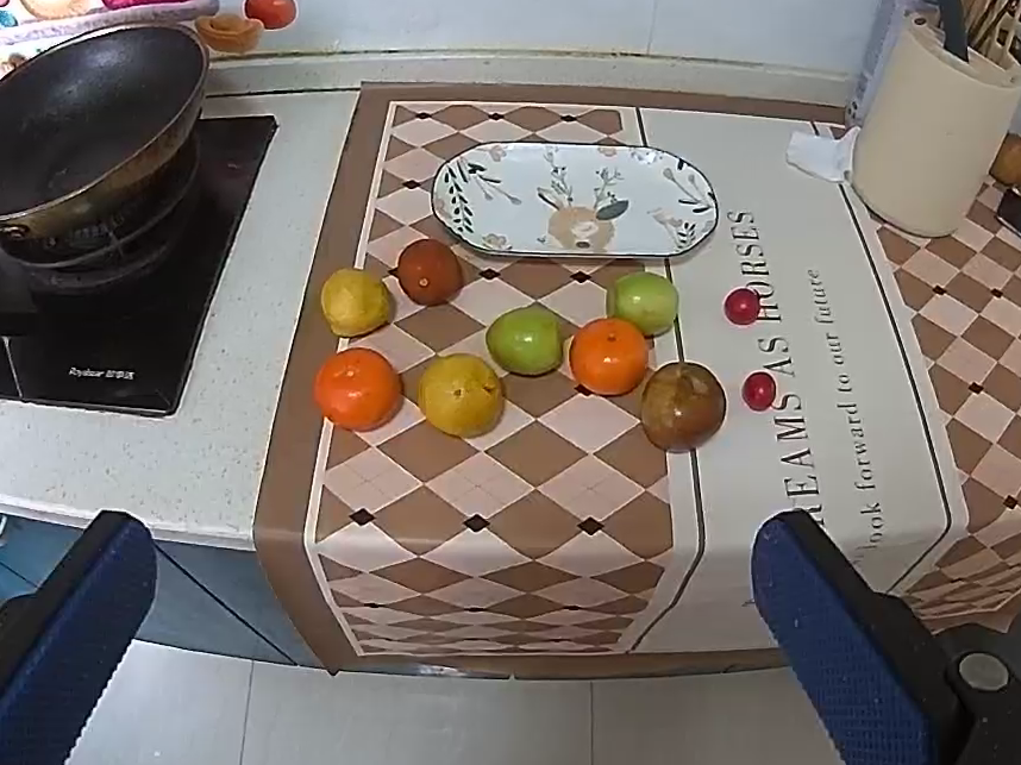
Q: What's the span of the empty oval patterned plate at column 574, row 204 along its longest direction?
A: 28.4 cm.
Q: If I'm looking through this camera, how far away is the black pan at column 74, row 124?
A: 73.0 cm.
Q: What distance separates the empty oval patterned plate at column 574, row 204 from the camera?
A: 71.6 cm.
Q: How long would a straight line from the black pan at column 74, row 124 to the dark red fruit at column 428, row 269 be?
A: 45.8 cm.
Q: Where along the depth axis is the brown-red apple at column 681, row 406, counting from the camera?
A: 51.6 cm.
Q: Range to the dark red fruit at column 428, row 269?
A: 61.5 cm.
